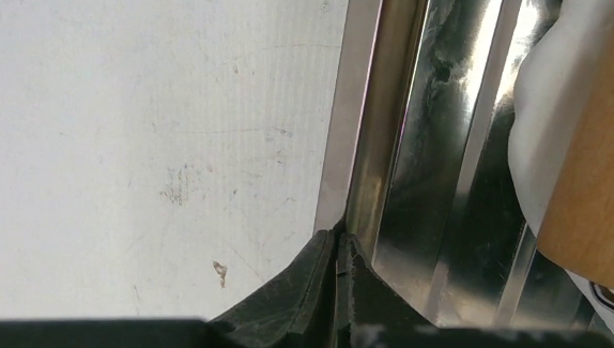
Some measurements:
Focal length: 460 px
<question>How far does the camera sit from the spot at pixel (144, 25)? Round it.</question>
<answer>~18 centimeters</answer>
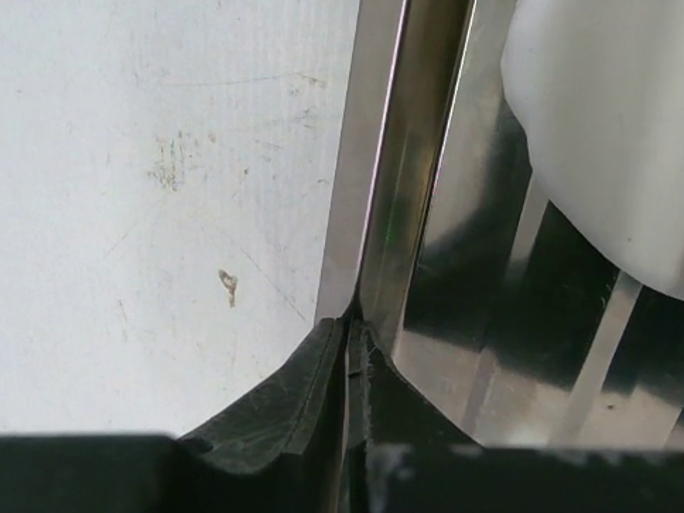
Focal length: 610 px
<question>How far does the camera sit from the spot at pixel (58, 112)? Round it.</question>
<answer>~20 centimeters</answer>
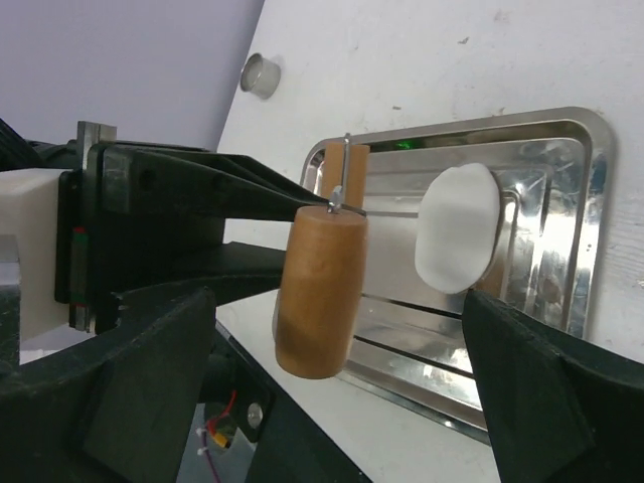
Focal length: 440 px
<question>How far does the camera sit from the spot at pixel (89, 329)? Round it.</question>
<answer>~17 centimeters</answer>
